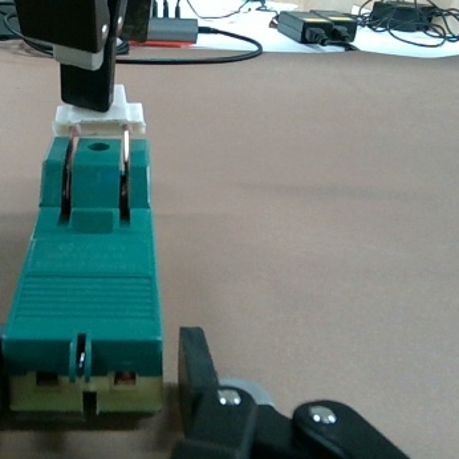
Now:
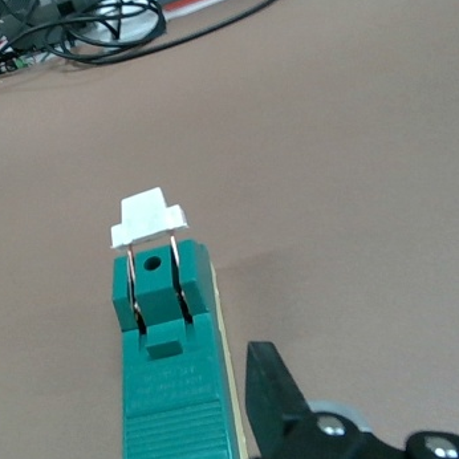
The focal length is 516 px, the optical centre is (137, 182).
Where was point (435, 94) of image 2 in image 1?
[378, 145]
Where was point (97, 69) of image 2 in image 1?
[50, 59]
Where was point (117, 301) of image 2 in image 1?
[49, 164]
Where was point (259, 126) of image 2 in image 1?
[209, 128]
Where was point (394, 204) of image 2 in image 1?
[339, 204]
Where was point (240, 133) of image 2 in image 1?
[190, 128]
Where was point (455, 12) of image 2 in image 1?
[395, 104]
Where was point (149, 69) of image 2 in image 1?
hidden
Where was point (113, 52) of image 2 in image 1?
hidden
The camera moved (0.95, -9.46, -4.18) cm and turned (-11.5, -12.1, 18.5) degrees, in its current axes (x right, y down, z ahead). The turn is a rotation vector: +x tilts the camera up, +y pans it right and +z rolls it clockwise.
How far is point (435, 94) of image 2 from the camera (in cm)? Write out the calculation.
Match in image 1: (378, 145)
Lens distortion: small
Corrected for the turn = (378, 145) rotated by (11.5, 12.1, -18.5) degrees = (496, -84)
Disparity in y = -84 - 94 = -178 px
Pixels from centre = -84 - 182 = -266 px
Depth = (focal length * move down - pixels from centre * move ahead) / disparity = (516 * (-9.46) - (-266) * (-4.18)) / (-178) = (-4881.36 - 1111.88) / (-178) = -5993.24 / (-178) = 33.7 cm
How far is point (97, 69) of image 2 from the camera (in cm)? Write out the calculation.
Match in image 1: (50, 59)
Lens distortion: small
Corrected for the turn = (50, 59) rotated by (11.5, 12.1, -18.5) degrees = (103, -33)
Disparity in y = -33 - 69 = -102 px
Pixels from centre = -33 - 182 = -215 px
Depth = (focal length * move down - pixels from centre * move ahead) / disparity = (516 * (-9.46) - (-215) * (-4.18)) / (-102) = (-4881.36 - 898.7) / (-102) = -5780.06 / (-102) = 56.7 cm
